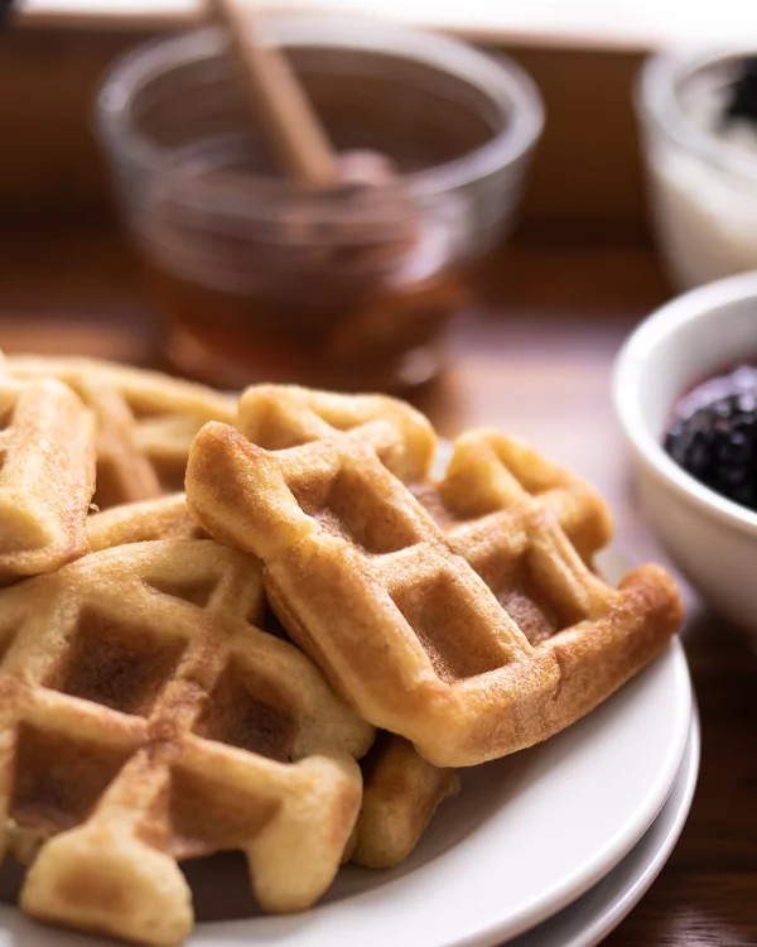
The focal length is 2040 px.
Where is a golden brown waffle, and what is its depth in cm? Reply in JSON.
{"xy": [429, 568], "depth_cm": 37.1}
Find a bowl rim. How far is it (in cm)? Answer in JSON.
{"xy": [353, 38], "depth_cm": 54.9}
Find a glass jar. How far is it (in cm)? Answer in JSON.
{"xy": [300, 239], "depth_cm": 48.3}
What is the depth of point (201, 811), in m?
0.35
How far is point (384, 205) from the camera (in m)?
0.48
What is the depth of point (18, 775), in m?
0.35
